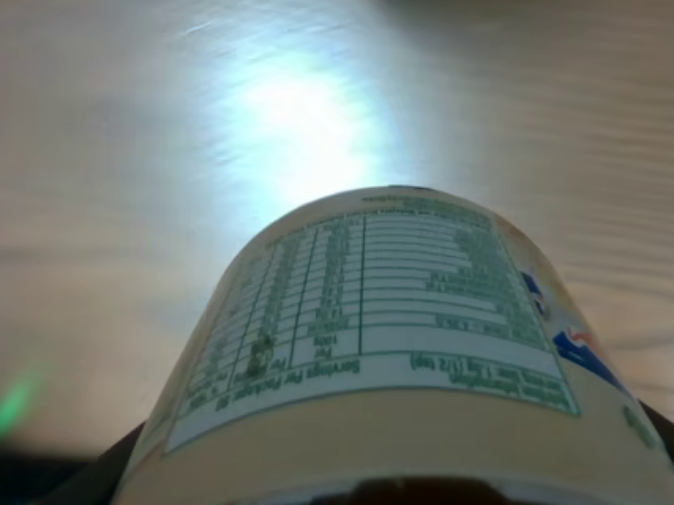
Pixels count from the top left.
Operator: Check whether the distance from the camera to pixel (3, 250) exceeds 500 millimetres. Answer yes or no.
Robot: no
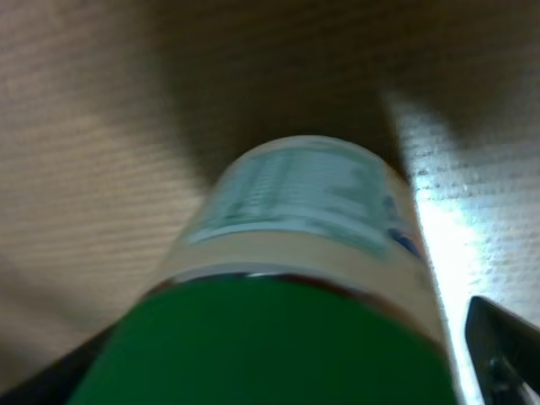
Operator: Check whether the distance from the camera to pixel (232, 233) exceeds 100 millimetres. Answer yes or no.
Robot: no
